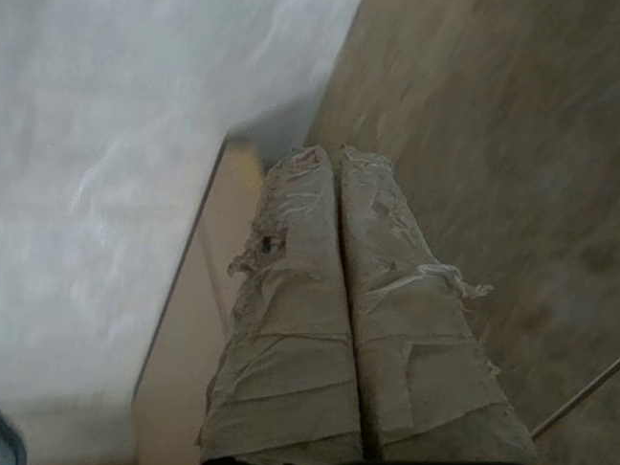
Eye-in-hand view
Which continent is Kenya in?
Kenya is in Africa.
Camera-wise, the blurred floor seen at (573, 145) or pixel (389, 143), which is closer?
The blurred floor seen at (573, 145)
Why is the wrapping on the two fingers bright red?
The wrapping isn't red; it's a pale, greyish beige.
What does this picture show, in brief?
It shows a gripper's two tape-wrapped fingers held close together in front of blurry pale and brown surfaces.
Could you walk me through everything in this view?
Two long, pale gripper fingers wrapped in worn, fraying tape reach into the middle of the view from the bottom. Behind them is a blurry background, with a whitish surface on the left, a tan panel beside the fingers and a brownish surface on the right. A thin rod or cord pokes in at the lower right.
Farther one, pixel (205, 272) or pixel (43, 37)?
Pixel (205, 272)
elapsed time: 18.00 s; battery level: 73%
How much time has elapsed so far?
18.00 s have elapsed.
